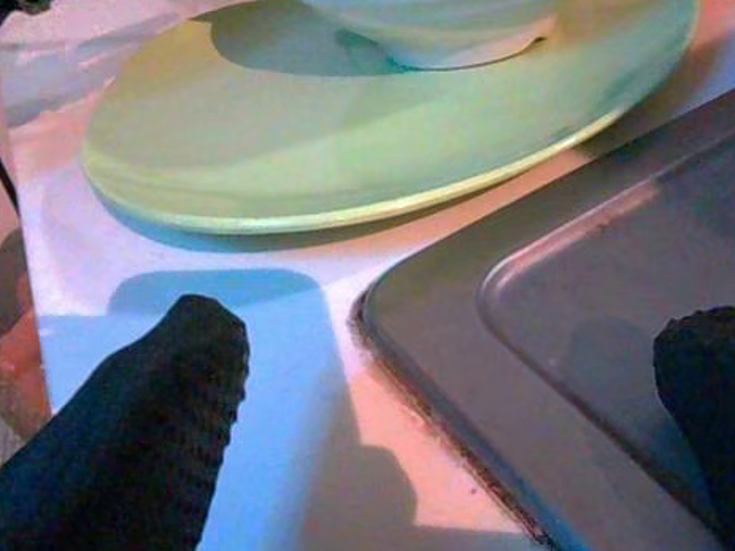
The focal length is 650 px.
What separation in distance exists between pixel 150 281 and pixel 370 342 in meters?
0.08

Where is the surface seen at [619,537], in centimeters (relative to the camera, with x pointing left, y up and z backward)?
(-3.7, -3.9, -9.0)

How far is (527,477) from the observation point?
0.10 metres

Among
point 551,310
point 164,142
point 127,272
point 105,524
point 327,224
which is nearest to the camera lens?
point 105,524

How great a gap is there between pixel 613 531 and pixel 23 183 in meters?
0.25

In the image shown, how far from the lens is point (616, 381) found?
4.39 inches

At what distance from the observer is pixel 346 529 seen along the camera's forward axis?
4.37 inches

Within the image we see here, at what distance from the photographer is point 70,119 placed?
0.977 feet

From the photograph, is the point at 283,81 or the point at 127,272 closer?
the point at 127,272

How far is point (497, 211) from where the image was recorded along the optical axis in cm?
15.7

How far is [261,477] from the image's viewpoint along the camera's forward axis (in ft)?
0.41

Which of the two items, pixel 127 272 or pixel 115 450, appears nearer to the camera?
pixel 115 450

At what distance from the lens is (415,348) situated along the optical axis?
12.9cm

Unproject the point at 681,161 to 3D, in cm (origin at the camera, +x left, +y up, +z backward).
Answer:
(-8.1, 3.0, -15.6)

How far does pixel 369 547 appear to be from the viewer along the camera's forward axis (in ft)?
0.35

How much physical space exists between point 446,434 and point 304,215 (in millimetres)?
65

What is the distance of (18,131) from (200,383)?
0.877ft

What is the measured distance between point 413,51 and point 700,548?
181 millimetres

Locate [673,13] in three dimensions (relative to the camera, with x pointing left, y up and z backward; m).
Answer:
(-0.102, 0.088, -0.202)

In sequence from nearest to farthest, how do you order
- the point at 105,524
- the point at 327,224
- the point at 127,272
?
the point at 105,524 → the point at 327,224 → the point at 127,272

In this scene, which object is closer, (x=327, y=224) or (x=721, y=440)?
(x=721, y=440)

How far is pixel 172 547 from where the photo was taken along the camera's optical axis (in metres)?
0.07

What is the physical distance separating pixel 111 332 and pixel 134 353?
98 millimetres
